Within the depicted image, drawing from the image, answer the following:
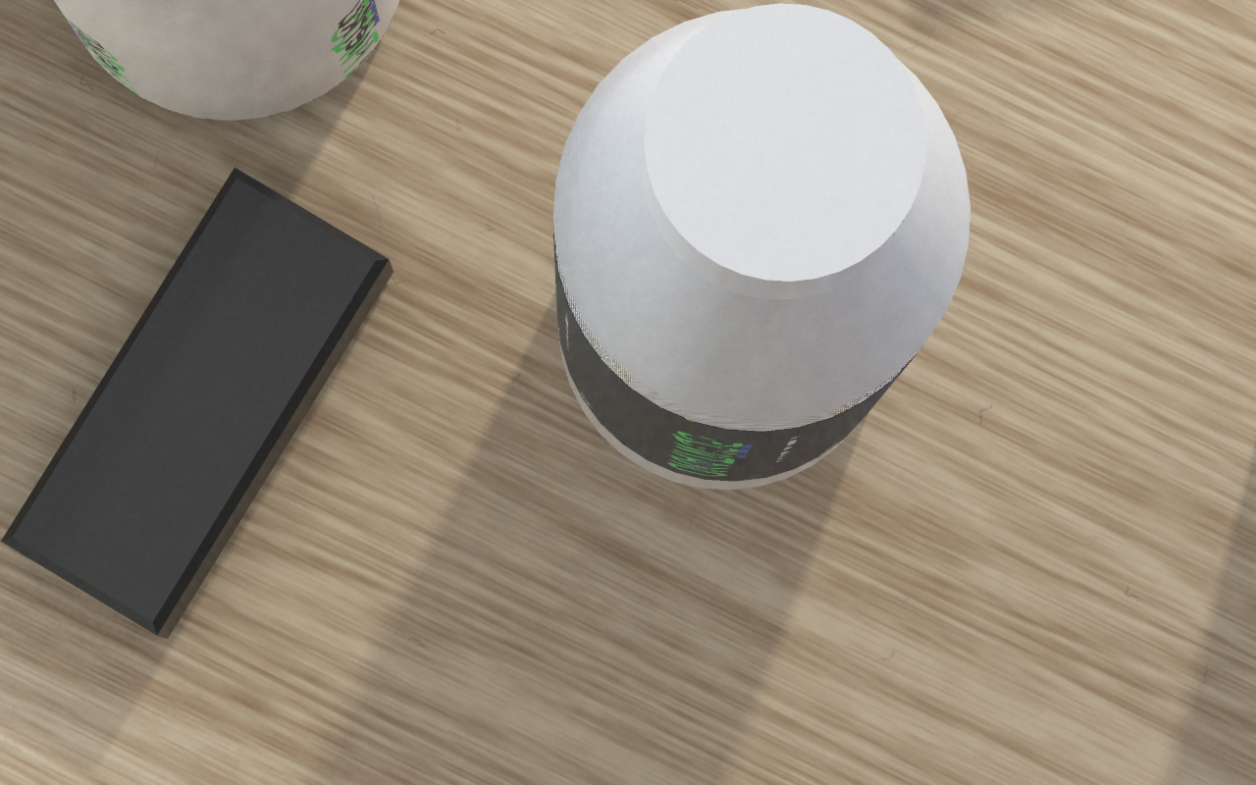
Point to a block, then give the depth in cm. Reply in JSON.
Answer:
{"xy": [199, 403], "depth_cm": 44.1}

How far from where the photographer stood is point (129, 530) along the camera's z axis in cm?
43.9

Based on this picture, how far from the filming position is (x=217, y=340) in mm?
442

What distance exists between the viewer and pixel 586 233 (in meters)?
0.356

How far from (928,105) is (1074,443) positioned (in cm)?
10.8

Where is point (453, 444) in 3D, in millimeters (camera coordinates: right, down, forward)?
(-26, 8, 455)

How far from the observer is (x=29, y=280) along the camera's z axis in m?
0.457

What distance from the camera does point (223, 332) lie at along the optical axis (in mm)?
442

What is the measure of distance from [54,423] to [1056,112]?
0.158 m

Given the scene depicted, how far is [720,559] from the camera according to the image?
1.490ft

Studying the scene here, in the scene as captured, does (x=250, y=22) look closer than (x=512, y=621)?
Yes

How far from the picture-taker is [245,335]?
44.2 cm

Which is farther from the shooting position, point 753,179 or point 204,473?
point 204,473

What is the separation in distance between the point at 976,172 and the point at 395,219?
8.8cm

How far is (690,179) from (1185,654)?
0.535ft

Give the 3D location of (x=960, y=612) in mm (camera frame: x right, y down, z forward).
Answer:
(49, 33, 454)

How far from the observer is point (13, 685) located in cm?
45.0
